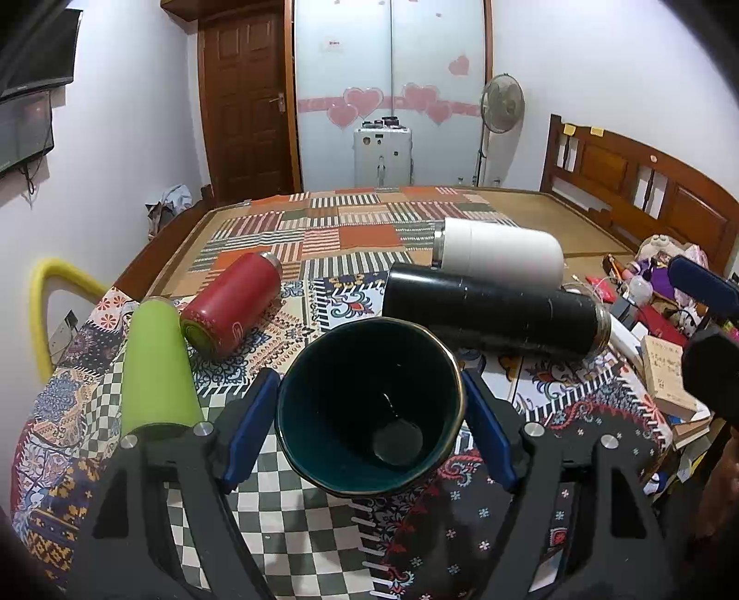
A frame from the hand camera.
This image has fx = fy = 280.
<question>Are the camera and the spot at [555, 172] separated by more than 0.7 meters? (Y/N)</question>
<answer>Y</answer>
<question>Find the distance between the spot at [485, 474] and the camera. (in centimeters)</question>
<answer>14.5</answer>
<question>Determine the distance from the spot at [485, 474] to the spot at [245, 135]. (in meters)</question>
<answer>2.833</answer>
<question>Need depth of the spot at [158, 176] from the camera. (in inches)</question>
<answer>58.0</answer>
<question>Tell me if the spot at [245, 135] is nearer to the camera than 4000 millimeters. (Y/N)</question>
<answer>Y</answer>
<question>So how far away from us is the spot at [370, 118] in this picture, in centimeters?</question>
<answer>177.2</answer>
